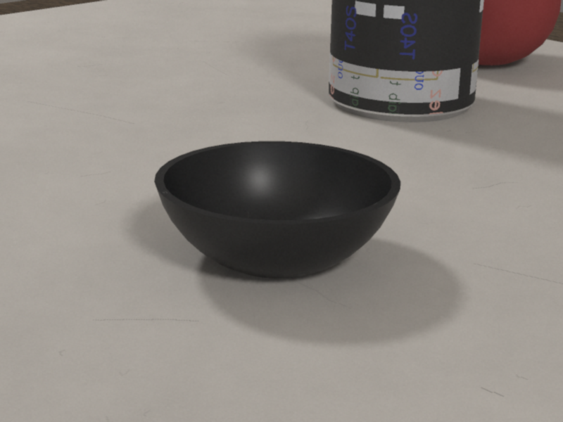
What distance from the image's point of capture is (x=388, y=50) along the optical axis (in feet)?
1.650

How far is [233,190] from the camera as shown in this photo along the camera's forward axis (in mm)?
385

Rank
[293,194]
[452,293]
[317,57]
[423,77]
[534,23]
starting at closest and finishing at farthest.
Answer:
[452,293]
[293,194]
[423,77]
[534,23]
[317,57]

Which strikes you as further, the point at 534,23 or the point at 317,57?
the point at 317,57

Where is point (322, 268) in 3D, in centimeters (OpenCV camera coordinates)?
(1.3, 1.8, 34.3)

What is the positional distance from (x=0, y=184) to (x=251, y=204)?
10.9 cm

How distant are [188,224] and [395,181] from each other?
7.2 cm

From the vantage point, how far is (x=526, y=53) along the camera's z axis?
615 millimetres

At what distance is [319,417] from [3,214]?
6.88 inches

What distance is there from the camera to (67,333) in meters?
0.311

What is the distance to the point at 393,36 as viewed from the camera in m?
0.500

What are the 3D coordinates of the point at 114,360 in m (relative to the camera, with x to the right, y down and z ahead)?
(-0.046, 0.041, 0.297)

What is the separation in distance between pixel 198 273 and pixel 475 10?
0.754 ft

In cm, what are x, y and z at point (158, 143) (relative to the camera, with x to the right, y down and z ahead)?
(-5.5, -3.0, 48.0)

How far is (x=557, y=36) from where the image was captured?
4.729 metres

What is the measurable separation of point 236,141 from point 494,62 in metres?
0.201

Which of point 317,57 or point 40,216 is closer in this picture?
point 40,216

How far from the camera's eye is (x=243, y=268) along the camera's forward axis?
0.338 metres

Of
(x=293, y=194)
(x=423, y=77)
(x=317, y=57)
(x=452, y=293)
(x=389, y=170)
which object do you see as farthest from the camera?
(x=317, y=57)

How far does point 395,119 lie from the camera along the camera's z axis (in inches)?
20.33

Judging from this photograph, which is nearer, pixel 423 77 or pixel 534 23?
pixel 423 77

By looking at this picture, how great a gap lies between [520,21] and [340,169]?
0.821 ft

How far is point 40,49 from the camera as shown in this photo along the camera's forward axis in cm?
64.6
